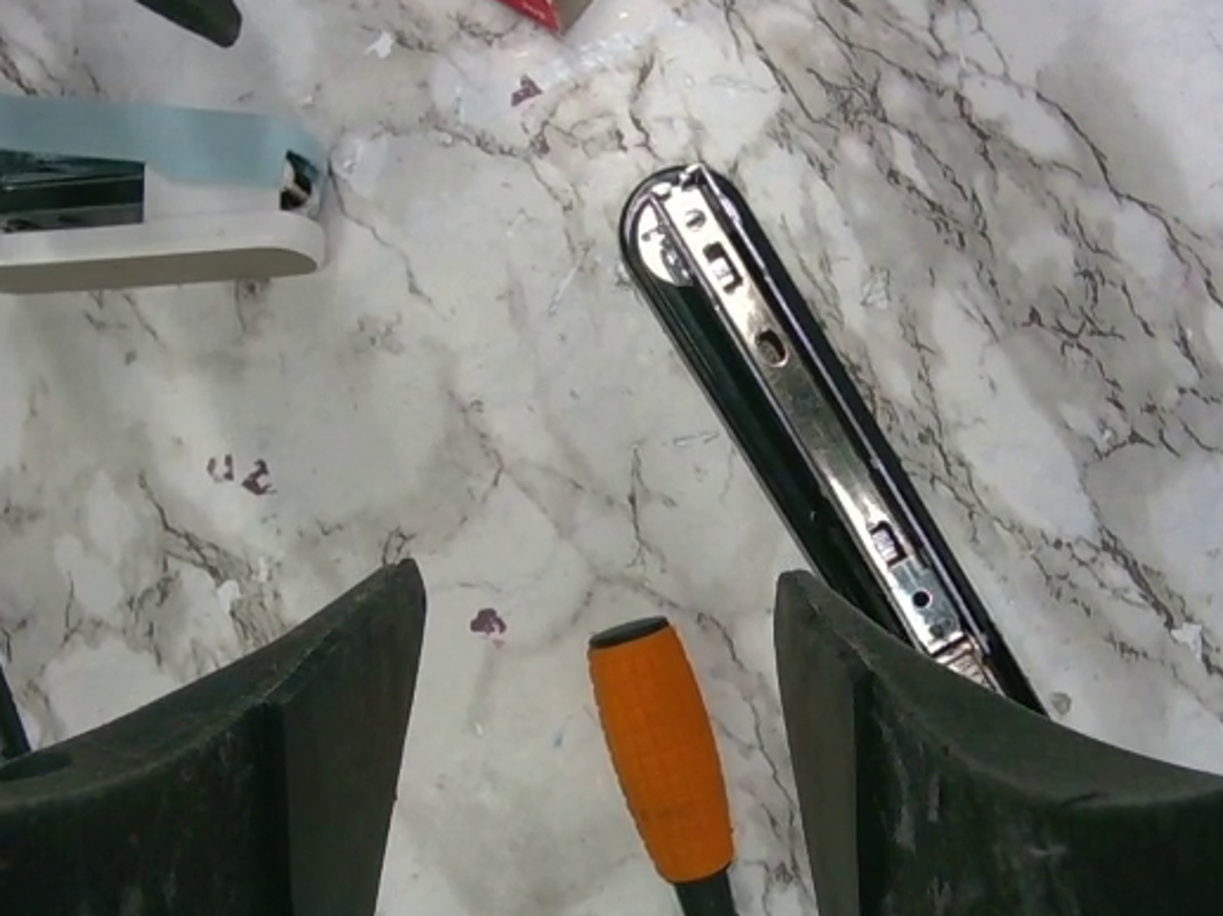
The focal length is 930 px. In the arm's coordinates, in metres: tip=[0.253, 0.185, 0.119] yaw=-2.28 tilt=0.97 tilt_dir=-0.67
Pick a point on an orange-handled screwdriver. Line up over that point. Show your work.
Orange-handled screwdriver: pixel (656, 725)
Going straight down, the gripper lands at: (637, 580)
Offset right in the image ≈ 0.005 m
Offset up in the image ≈ -0.035 m
Image right, in the arm's axes = (cos(yaw), sin(yaw)) = (cos(-2.28), sin(-2.28)) = (-0.651, -0.759)
Image up, in the arm's axes = (-sin(yaw), cos(yaw)) = (0.759, -0.651)
Move = offset right * image right + offset up * image up = 0.005 * (-0.651, -0.759) + (-0.035) * (0.759, -0.651) = (-0.030, 0.019) m
New position = tip + move = (0.253, 0.185) + (-0.030, 0.019) = (0.223, 0.204) m
Length of the move = sqrt((-0.030)^2 + 0.019^2) = 0.036 m
Lined up already (within 0.02 m)? 0.036 >= 0.02, so no
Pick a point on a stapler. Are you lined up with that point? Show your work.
Stapler: pixel (98, 195)
Going straight down, the gripper lands at: (637, 580)
Offset right in the image ≈ -0.145 m
Offset up in the image ≈ 0.108 m
Image right, in the arm's axes = (cos(yaw), sin(yaw)) = (cos(-2.28), sin(-2.28)) = (-0.651, -0.759)
Image up, in the arm's axes = (-sin(yaw), cos(yaw)) = (0.759, -0.651)
Move = offset right * image right + offset up * image up = -0.145 * (-0.651, -0.759) + 0.108 * (0.759, -0.651) = (0.176, 0.040) m
New position = tip + move = (0.253, 0.185) + (0.176, 0.040) = (0.429, 0.225) m
Length of the move = sqrt(0.176^2 + 0.040^2) = 0.180 m
Lined up (within 0.02 m)? 0.180 >= 0.02, so no
